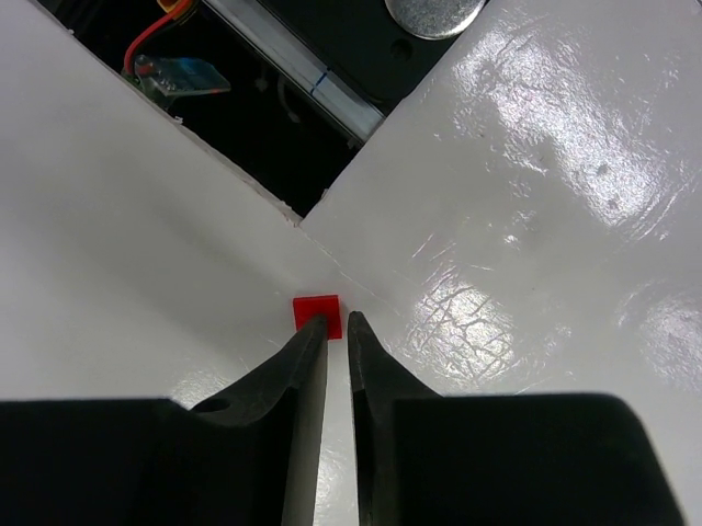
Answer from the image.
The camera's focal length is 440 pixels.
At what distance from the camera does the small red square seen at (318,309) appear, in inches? 6.1
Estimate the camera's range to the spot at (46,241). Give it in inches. 5.8
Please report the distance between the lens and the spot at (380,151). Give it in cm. 13.9
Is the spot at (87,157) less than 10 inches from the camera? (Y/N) Y
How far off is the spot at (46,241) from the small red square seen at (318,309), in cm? 9.6
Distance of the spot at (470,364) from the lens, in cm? 16.3
